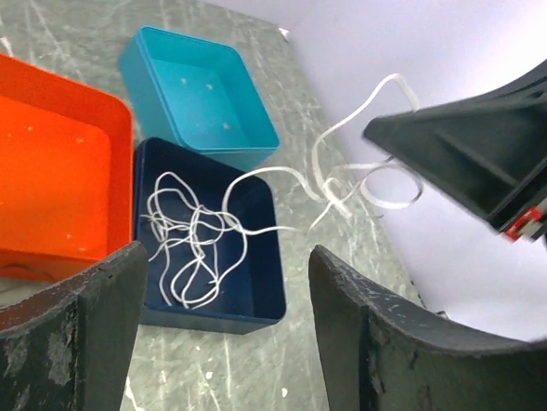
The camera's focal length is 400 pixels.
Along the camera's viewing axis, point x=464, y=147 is 22.0 centimeters out.
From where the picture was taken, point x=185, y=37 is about 54.4 centimeters away.
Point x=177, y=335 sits 40.4 centimeters from the camera.
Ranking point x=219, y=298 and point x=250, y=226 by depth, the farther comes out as point x=250, y=226.
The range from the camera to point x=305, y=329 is 53.7 centimeters.
